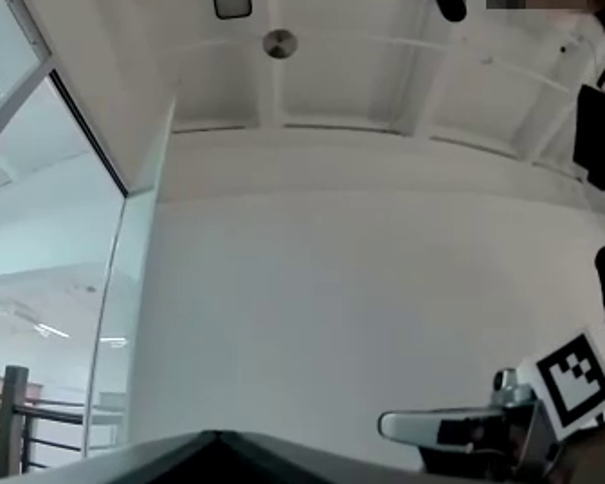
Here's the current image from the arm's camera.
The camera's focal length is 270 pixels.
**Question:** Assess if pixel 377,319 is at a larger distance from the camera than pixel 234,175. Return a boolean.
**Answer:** false

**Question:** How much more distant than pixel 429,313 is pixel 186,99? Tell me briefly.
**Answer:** 0.77 metres more distance.

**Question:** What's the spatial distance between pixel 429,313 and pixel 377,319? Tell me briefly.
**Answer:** Looks like 0.35 metres.

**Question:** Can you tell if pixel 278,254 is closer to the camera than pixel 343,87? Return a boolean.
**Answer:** true

